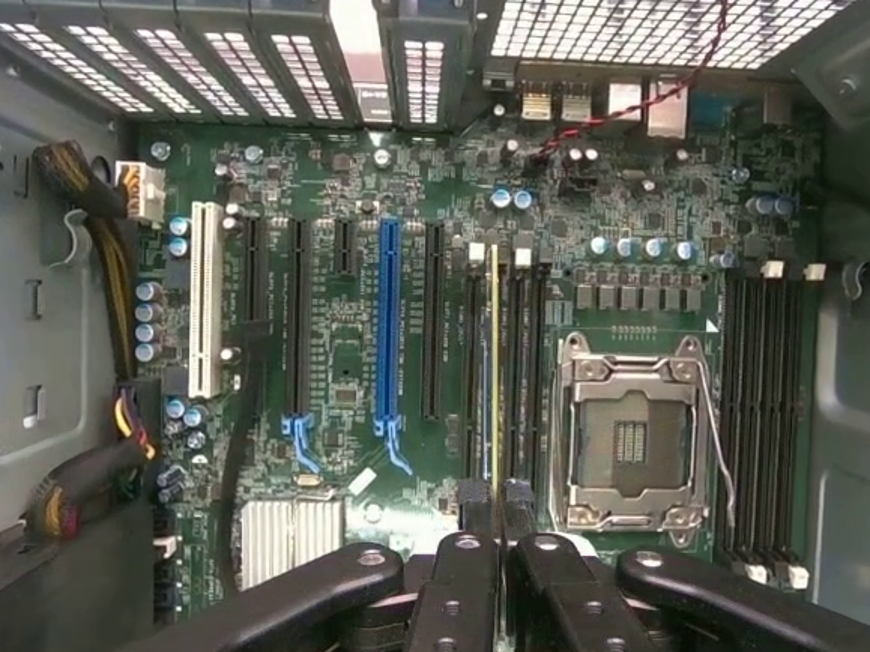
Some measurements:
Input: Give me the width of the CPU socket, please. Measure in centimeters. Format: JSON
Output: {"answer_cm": 7.5}
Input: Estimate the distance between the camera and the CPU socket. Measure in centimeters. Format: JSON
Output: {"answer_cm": 28.0}
